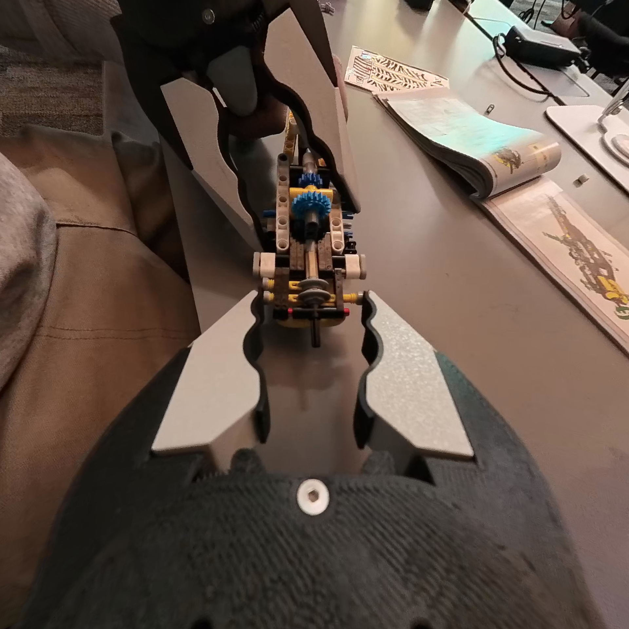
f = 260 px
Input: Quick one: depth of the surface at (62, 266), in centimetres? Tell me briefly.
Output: The surface at (62, 266) sits 18.3 cm from the camera.
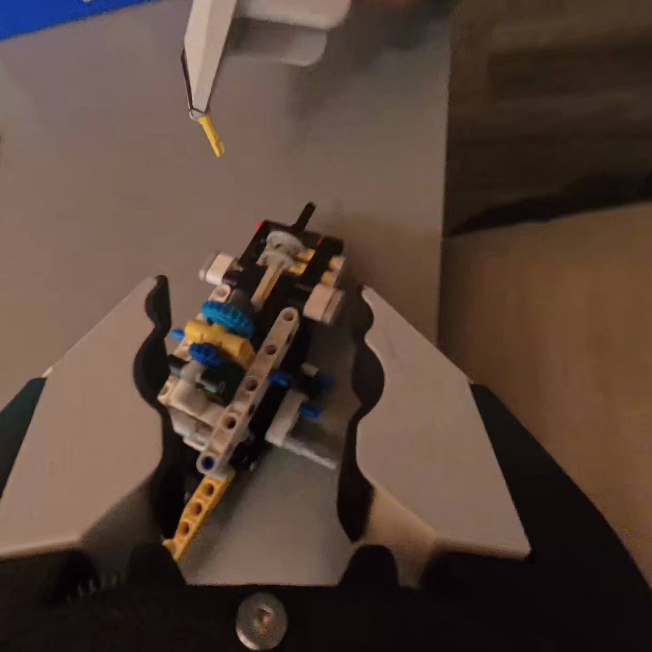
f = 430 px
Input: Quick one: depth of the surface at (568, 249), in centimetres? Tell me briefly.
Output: The surface at (568, 249) sits 25.4 cm from the camera.
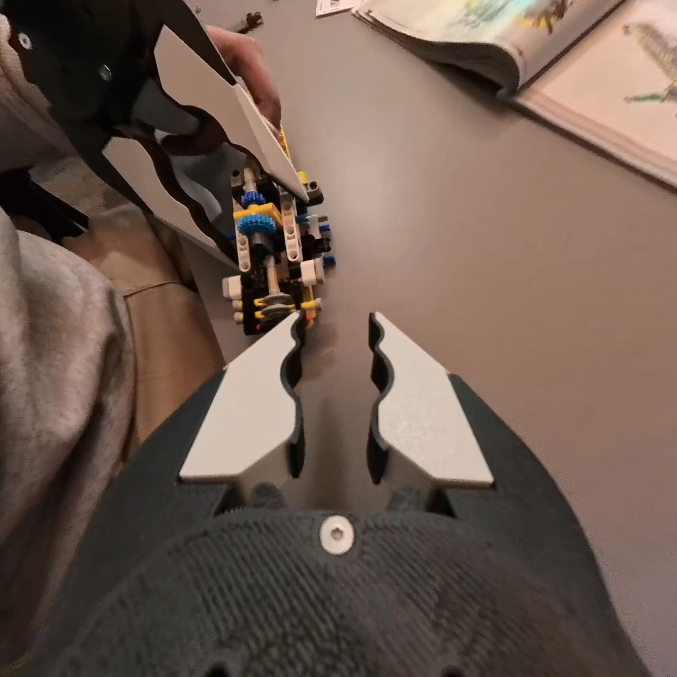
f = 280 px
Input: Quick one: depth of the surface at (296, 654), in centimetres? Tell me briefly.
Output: The surface at (296, 654) sits 3.8 cm from the camera.
